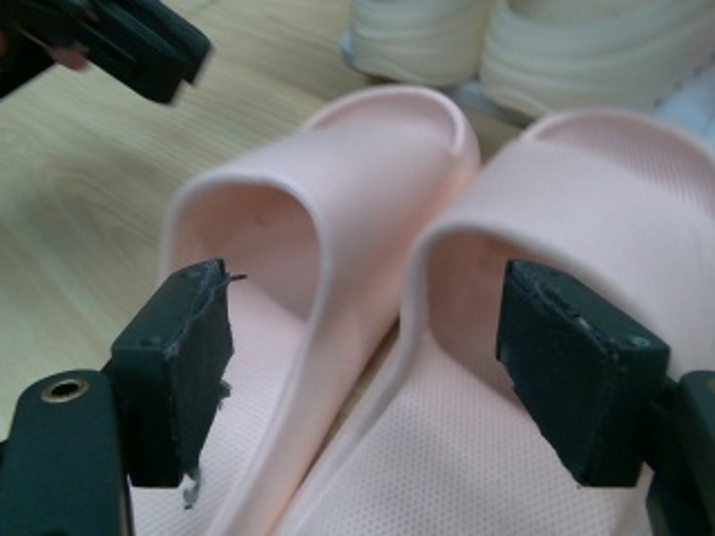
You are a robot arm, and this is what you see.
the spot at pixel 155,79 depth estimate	0.20 metres
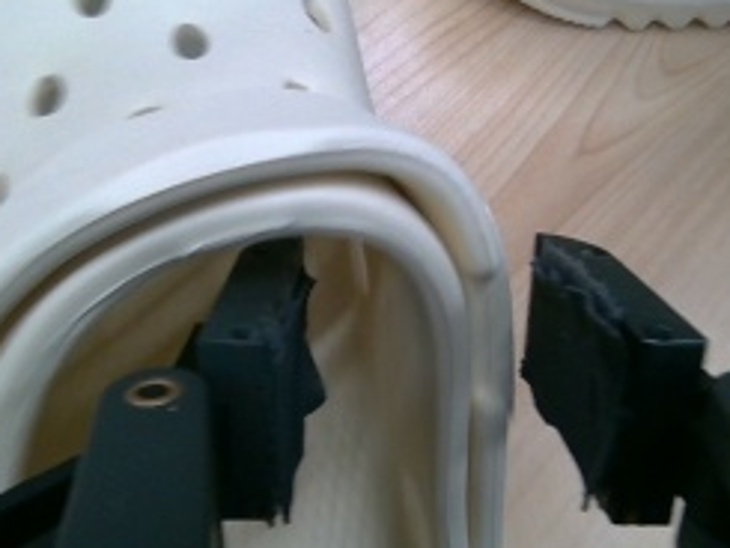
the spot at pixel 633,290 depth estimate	0.09 metres
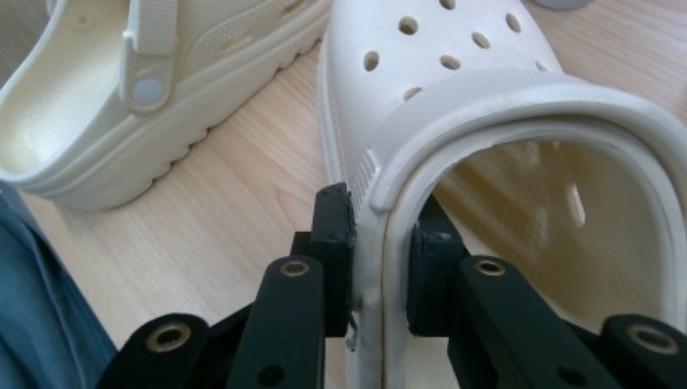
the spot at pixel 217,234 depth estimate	0.20 metres
